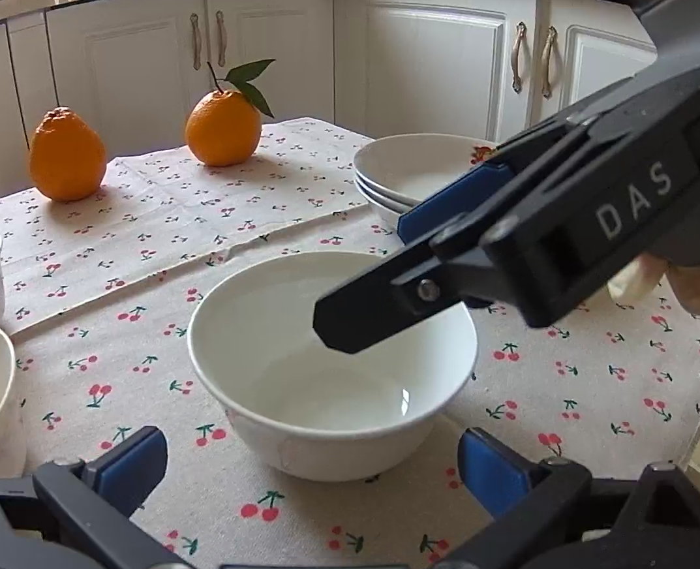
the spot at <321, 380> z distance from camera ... 220 millimetres.
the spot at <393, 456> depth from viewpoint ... 163 millimetres.
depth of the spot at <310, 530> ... 164 millimetres.
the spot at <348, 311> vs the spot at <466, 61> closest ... The spot at <348, 311>.
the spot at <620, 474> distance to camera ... 180 millimetres.
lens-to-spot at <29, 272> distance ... 310 millimetres.
